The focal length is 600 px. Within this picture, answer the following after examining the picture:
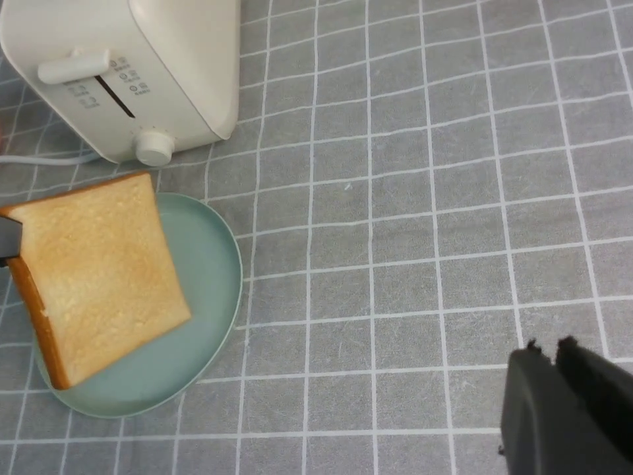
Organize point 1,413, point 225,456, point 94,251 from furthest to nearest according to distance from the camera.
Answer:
1. point 1,413
2. point 225,456
3. point 94,251

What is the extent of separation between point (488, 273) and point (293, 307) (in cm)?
14.4

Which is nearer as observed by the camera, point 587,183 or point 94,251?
point 94,251

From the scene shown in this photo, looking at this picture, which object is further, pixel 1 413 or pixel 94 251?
pixel 1 413

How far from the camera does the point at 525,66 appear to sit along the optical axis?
1.575ft

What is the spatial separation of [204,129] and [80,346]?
0.703 ft

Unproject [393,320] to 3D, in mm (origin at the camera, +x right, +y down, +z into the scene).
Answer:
(55, 59, 423)

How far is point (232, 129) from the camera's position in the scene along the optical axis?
525 mm

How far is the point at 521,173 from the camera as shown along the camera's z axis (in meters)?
0.442

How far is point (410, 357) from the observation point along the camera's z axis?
1.337ft

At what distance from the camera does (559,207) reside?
16.55 inches

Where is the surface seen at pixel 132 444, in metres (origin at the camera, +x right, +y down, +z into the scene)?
(-0.138, 0.155, 0.446)

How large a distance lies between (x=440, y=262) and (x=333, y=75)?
0.211 meters

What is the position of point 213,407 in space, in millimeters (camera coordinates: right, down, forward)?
(-76, 125, 438)

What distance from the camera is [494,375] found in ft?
1.264

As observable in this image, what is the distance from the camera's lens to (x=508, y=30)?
50.0 centimetres

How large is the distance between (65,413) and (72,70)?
10.41 inches

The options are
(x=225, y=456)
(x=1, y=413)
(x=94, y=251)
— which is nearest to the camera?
(x=94, y=251)

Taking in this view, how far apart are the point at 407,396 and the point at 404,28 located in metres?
0.325

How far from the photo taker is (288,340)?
44.2cm

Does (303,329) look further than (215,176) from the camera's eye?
No

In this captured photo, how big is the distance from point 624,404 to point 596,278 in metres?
0.333

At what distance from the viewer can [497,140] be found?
18.09 inches
